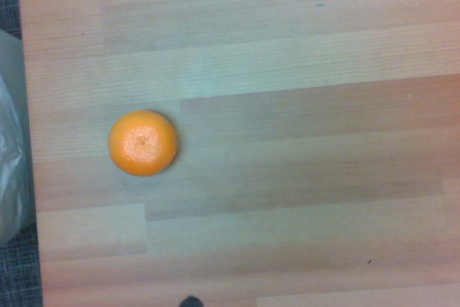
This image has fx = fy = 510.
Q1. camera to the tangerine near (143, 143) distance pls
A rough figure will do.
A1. Roughly 40 centimeters.

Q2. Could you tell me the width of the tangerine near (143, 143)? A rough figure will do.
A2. It measures about 5 centimeters.

